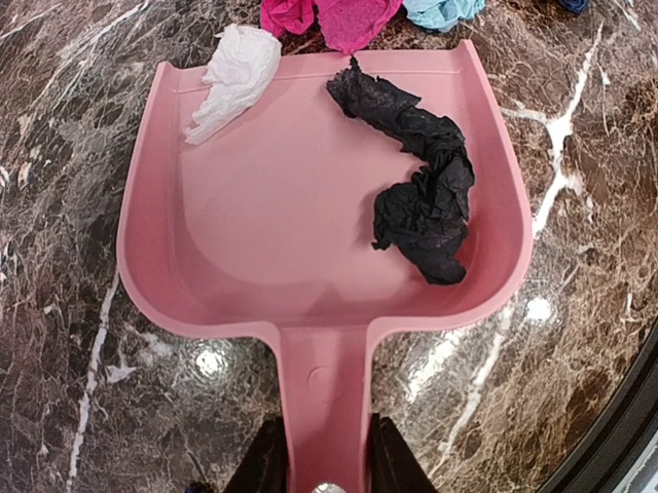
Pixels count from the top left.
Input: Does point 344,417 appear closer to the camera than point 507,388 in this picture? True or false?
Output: true
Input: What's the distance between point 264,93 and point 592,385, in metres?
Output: ~0.207 meters
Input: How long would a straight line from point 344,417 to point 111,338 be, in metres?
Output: ~0.121 meters
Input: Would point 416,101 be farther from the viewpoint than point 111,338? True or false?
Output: false
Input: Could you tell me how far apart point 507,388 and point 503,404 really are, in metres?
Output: ~0.007 meters
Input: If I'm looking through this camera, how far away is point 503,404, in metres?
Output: ~0.131 meters
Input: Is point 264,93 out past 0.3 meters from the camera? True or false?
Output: false
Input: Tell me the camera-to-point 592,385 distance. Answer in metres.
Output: ~0.128 meters
